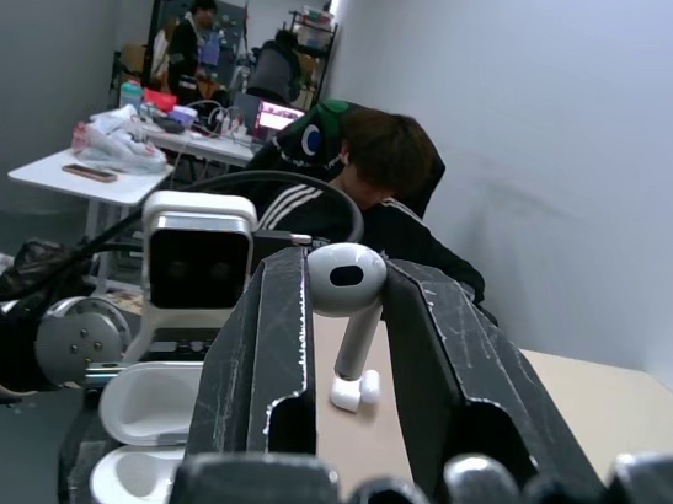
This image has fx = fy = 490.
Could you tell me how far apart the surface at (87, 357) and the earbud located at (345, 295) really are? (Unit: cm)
It's about 22.5 cm.
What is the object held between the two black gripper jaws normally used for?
Listening to audio
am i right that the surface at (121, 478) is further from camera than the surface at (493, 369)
yes
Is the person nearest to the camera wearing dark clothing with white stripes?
Yes, the nearest person is wearing dark clothing with white stripes.
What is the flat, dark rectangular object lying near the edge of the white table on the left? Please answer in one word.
Smartphone
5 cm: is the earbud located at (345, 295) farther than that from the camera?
yes
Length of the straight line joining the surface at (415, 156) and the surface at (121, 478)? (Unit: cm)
I'd say 107.8 cm.
